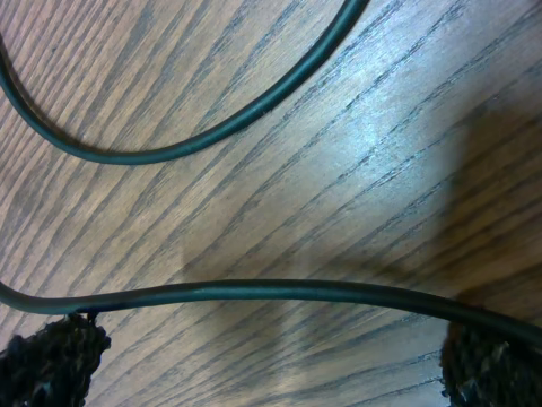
Operator: Tell me the distance from the viewpoint to the spot at pixel (180, 77). (Unit: m)
Robot: 0.110m
Operator: Compute the depth of the spot at pixel (369, 366) in camera coordinates. (Unit: m)
Robot: 0.105m
Operator: Give the depth of the spot at pixel (87, 236) relative to the camera. (Unit: m)
Robot: 0.144m
Operator: the depth at the spot at pixel (106, 178) in m?
Robot: 0.133m
Operator: What's the camera depth reading for the spot at pixel (223, 52) in m?
Robot: 0.103m
Operator: I want to know how far the spot at pixel (367, 278) is from the camera. (Unit: m)
Robot: 0.100m
Operator: Judging from the image, how far is the spot at pixel (180, 77) from the spot at pixel (367, 278) in m?
Robot: 0.080m
Operator: Please tell me the depth of the spot at pixel (94, 166) as seen from the camera. (Unit: m)
Robot: 0.134m
